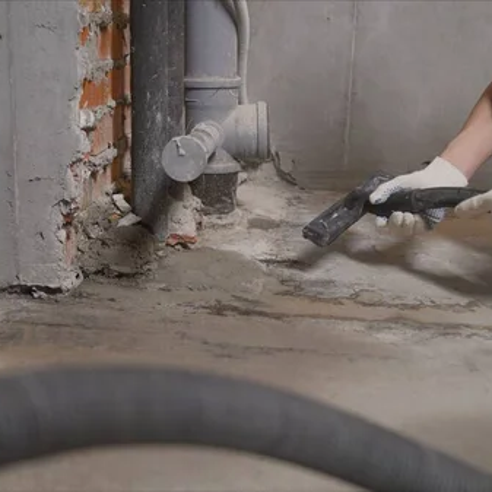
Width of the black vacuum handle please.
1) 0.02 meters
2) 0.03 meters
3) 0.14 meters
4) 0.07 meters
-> 2)
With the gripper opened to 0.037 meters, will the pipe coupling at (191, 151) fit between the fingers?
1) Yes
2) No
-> 2)
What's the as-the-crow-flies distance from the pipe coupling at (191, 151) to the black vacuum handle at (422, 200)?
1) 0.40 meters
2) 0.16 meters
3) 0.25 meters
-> 1)
